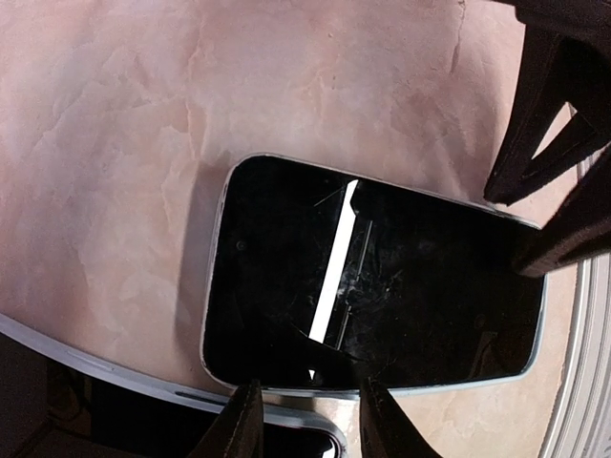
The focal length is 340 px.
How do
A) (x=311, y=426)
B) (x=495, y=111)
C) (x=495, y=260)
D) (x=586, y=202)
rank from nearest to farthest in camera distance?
1. (x=586, y=202)
2. (x=311, y=426)
3. (x=495, y=260)
4. (x=495, y=111)

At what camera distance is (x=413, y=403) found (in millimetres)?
123

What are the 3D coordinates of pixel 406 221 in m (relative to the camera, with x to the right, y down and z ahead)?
(0.036, -0.003, 0.119)

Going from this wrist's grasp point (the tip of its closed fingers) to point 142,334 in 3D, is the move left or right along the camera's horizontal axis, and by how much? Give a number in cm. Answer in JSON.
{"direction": "left", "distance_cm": 5.7}

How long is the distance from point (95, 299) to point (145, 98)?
76 millimetres

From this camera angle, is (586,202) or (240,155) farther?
(240,155)

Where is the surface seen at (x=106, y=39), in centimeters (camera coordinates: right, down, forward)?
(-8.5, -8.1, 11.0)

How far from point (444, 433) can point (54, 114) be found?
0.705 feet

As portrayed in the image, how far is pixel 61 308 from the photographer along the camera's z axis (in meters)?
0.096

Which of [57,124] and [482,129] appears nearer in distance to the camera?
[57,124]

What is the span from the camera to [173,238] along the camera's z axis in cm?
11.0

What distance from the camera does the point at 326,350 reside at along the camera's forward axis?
0.106m

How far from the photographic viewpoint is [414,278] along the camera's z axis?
11.7 cm

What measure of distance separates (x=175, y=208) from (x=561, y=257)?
13.8 cm

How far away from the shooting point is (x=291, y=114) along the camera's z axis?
125mm

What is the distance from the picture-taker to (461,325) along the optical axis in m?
0.121

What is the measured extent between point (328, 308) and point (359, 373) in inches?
1.05

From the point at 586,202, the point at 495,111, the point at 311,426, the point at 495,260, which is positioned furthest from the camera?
the point at 495,111

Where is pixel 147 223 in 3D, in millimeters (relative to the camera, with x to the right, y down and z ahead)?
(-55, -2, 108)

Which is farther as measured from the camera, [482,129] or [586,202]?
[482,129]

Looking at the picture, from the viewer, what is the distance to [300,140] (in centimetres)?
12.4

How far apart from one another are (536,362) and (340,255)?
13.2 centimetres

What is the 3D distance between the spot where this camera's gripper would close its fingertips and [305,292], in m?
0.033

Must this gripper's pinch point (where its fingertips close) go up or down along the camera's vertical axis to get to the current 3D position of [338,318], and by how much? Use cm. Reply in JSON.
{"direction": "up", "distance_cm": 2.2}

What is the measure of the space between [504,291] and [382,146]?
3.26 inches

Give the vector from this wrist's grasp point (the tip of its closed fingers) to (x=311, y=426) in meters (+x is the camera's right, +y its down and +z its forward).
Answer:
(0.001, 0.016, 0.007)

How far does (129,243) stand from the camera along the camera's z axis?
106 mm
